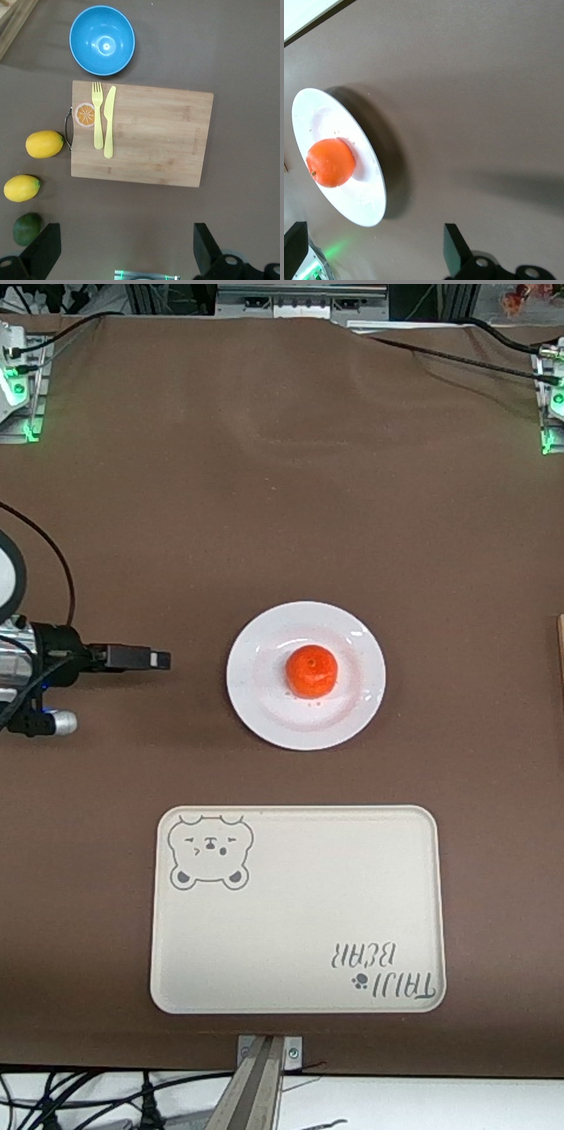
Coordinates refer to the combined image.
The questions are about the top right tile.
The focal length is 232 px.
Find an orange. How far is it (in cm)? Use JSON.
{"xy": [330, 162], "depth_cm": 31.8}
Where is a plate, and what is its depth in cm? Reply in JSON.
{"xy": [317, 116], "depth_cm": 35.7}
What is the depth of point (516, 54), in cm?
15.4
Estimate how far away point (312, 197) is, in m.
0.589
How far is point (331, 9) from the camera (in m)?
0.261
